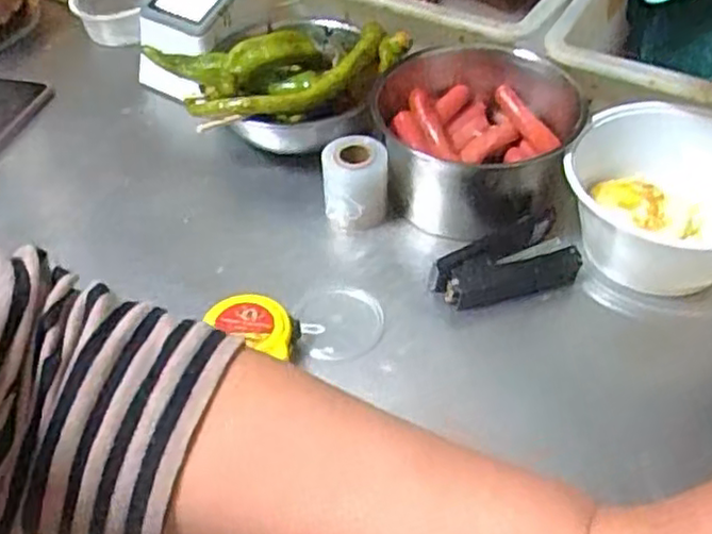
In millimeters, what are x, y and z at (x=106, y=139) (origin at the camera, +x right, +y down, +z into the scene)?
(-261, -133, 766)

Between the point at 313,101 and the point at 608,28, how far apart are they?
31.3cm

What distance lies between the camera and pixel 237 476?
0.225m

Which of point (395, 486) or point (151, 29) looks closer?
point (395, 486)

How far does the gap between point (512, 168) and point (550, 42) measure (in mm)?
151

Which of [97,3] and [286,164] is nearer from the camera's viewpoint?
[286,164]

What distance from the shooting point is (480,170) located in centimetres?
57.6

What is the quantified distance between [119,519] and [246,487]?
0.050 m

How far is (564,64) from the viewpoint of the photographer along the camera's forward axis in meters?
0.645

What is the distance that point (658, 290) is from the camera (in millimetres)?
589

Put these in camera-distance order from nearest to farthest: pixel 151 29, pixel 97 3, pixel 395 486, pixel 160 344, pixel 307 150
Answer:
pixel 395 486, pixel 160 344, pixel 307 150, pixel 151 29, pixel 97 3

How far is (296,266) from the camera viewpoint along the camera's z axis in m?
0.614

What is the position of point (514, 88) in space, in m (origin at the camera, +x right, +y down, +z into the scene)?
(0.146, -0.164, 0.685)

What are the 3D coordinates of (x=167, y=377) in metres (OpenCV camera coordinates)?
(-0.061, 0.035, 0.236)

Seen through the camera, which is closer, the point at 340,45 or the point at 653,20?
the point at 653,20

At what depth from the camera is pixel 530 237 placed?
60.4 centimetres

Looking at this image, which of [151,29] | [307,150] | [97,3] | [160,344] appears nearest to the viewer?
[160,344]

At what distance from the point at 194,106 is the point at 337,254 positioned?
18.9 centimetres

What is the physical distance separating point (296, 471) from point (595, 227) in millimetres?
419

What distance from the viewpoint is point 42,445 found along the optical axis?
9.39 inches

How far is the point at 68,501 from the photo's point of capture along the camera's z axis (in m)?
0.240

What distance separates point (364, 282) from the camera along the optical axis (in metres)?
0.602

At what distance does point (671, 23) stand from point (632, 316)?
28.7 centimetres
